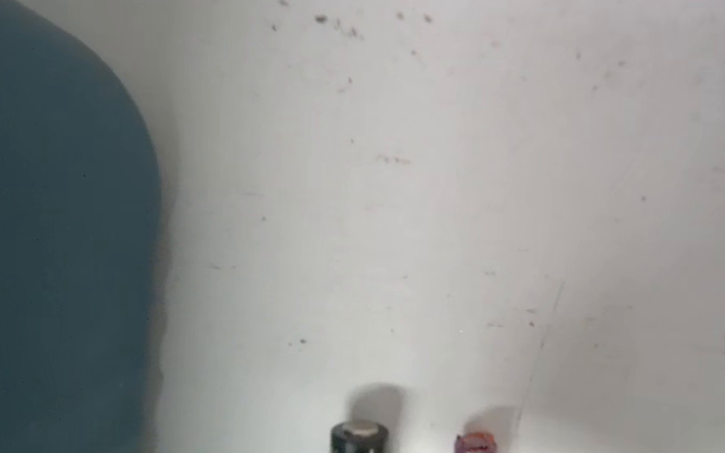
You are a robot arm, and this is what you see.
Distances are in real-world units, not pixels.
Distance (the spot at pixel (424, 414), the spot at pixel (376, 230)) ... 4.4 cm
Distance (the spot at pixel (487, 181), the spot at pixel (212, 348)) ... 8.0 cm
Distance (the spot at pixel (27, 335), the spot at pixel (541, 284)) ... 10.1 cm
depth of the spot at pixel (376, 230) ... 13.5 cm
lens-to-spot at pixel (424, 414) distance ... 13.1 cm
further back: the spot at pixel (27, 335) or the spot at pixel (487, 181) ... The spot at pixel (487, 181)
